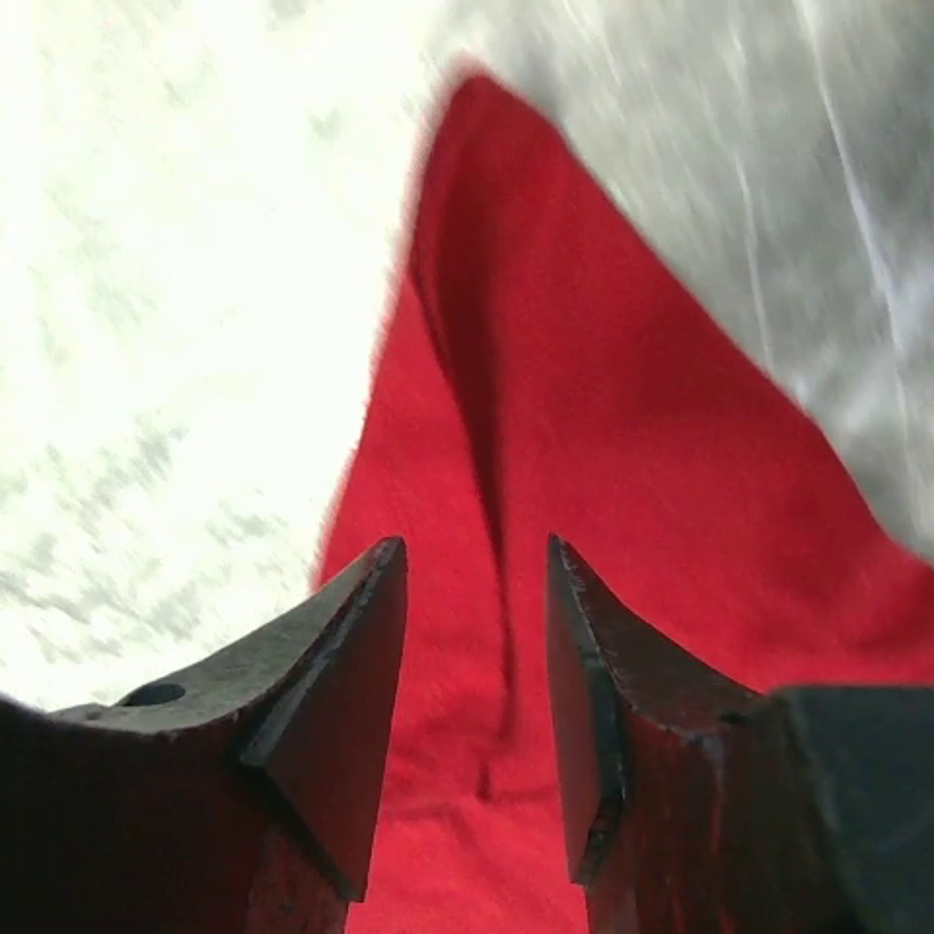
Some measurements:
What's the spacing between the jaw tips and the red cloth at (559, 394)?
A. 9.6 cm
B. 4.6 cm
B
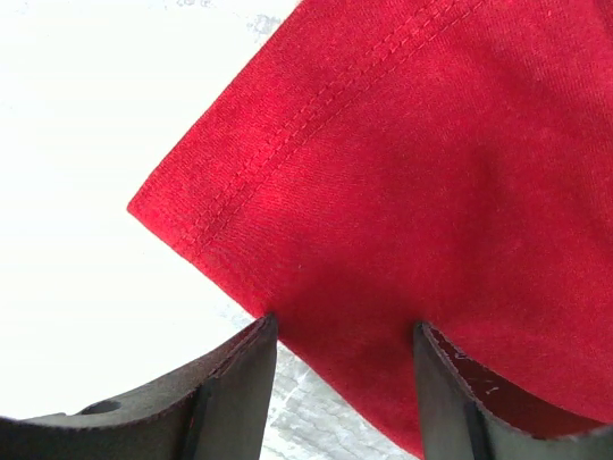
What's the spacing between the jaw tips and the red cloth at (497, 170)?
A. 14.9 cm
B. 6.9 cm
B
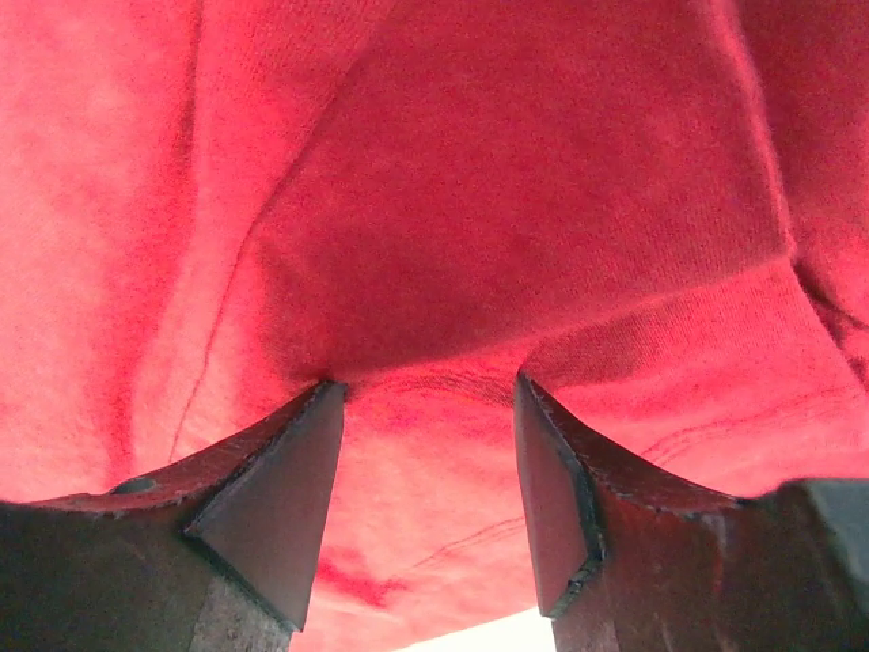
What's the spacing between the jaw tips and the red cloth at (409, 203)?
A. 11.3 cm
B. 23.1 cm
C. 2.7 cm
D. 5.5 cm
D
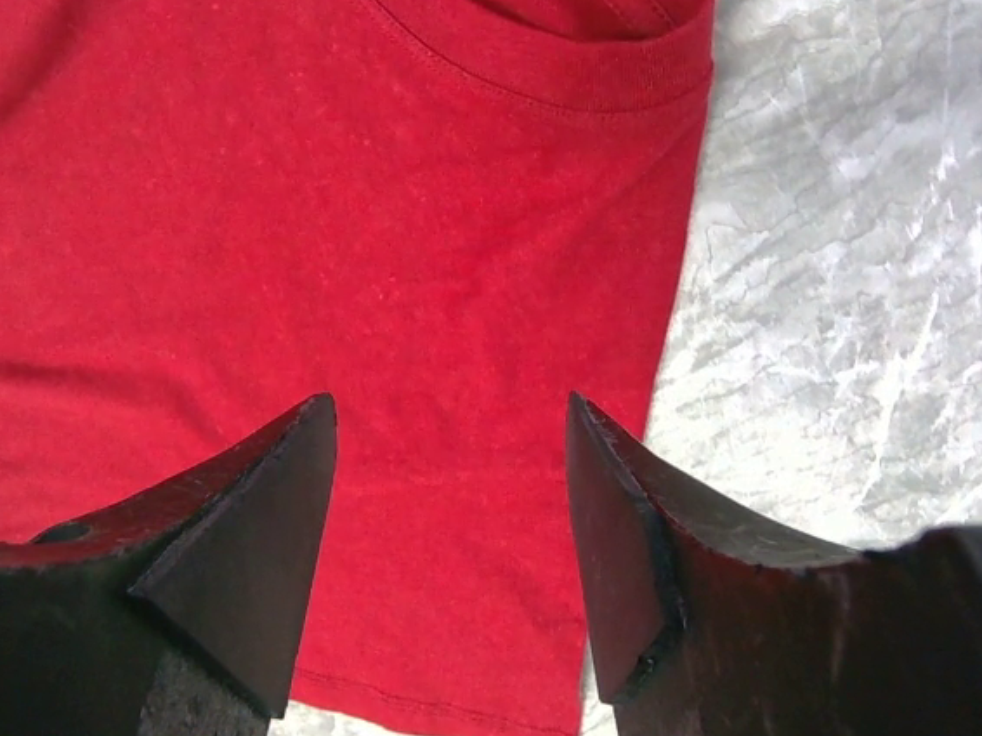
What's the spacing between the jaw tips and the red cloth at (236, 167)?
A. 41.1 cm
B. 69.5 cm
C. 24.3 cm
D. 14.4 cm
D
